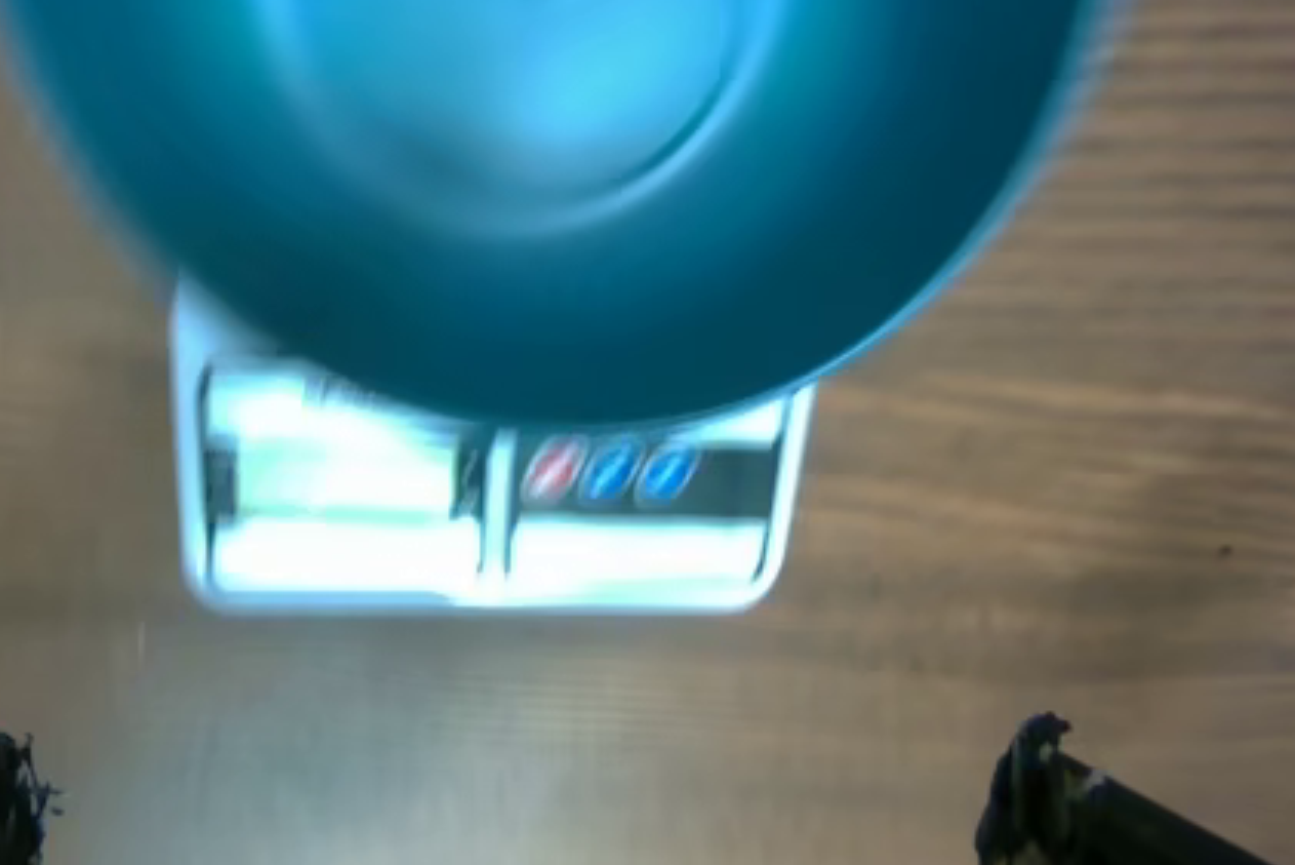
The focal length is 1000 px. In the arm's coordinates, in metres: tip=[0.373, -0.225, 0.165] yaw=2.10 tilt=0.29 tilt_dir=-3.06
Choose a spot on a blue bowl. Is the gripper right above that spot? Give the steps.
Blue bowl: pixel (573, 143)
Where the gripper would land: (443, 456)
Offset right in the image ≈ 0.027 m
Offset up in the image ≈ 0.072 m
Image right, in the arm's axes = (cos(yaw), sin(yaw)) = (cos(2.10), sin(2.10)) = (-0.505, 0.863)
Image up, in the arm's axes = (-sin(yaw), cos(yaw)) = (-0.863, -0.505)
Move = offset right · image right + offset up · image up = 0.027 · (-0.505, 0.863) + 0.072 · (-0.863, -0.505) = (-0.076, -0.013) m
Target = tip + move = (0.373, -0.225) + (-0.076, -0.013) = (0.297, -0.238) m
Length of the move = √((-0.076)² + (-0.013)²) = 0.077 m
Lined up (within 0.02 m)? 0.077 ≥ 0.02, so no
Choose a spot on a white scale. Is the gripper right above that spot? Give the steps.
White scale: pixel (370, 503)
Where the gripper would land: (443, 456)
Offset right in the image ≈ -0.018 m
Offset up in the image ≈ -0.011 m
Image right, in the arm's axes = (cos(yaw), sin(yaw)) = (cos(2.10), sin(2.10)) = (-0.505, 0.863)
Image up, in the arm's axes = (-sin(yaw), cos(yaw)) = (-0.863, -0.505)
Move = offset right · image right + offset up · image up = -0.018 · (-0.505, 0.863) + (-0.011) · (-0.863, -0.505) = (0.019, -0.010) m
Target = tip + move = (0.373, -0.225) + (0.019, -0.010) = (0.392, -0.235) m
Length of the move = √(0.019² + (-0.010)²) = 0.021 m
Lined up (within 0.02 m)? 0.021 ≥ 0.02, so no
